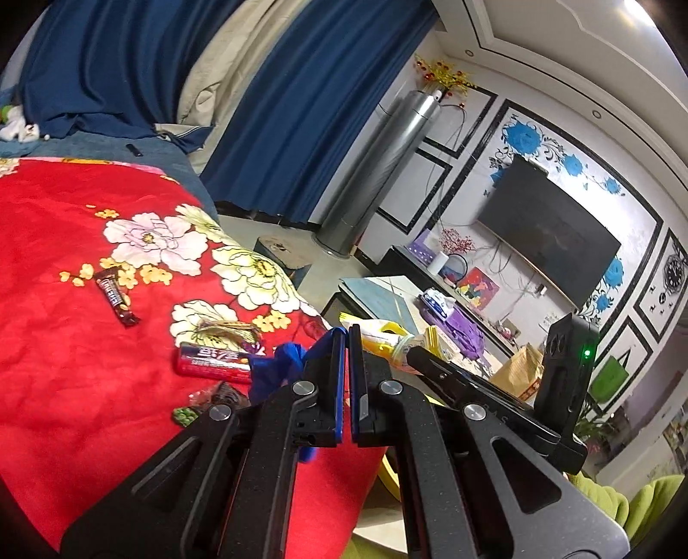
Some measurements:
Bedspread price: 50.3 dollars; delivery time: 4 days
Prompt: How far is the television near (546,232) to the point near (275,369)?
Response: About 2.363 m.

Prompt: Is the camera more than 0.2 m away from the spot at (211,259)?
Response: Yes.

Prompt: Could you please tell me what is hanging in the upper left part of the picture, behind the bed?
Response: Those are long blue curtains with a lighter cream section.

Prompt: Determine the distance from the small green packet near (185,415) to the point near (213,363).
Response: About 0.063 m.

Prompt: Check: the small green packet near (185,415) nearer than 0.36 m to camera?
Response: Yes.

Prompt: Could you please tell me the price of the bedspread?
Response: 50.3 dollars

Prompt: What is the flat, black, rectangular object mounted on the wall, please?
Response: A television

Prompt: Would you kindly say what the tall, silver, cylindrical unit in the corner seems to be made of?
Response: Metal, by the look of it

